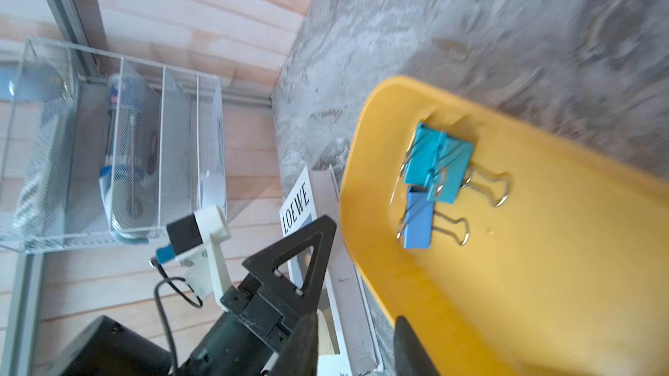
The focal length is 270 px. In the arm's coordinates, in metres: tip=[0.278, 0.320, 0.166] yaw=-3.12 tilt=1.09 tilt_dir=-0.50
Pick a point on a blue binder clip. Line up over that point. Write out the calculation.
Blue binder clip: at (415, 226)
Where the gripper would land: (560, 261)
Gap right in the picture ≈ -0.107 m
Gap up in the picture ≈ 0.005 m
Picture right, in the arm's axes = (cos(yaw), sin(yaw)) = (cos(-3.12), sin(-3.12)) = (-1.000, -0.022)
Picture up, in the arm's axes = (-sin(yaw), cos(yaw)) = (0.022, -1.000)
Move = gap right × picture right + gap up × picture up = -0.107 × (-1.000, -0.022) + 0.005 × (0.022, -1.000) = (0.107, -0.003) m
New position = tip + move = (0.278, 0.320) + (0.107, -0.003) = (0.385, 0.317) m
Length of the move = √(0.107² + (-0.003)²) = 0.107 m
Lined up already (within 0.02 m)? 0.107 ≥ 0.02, so no
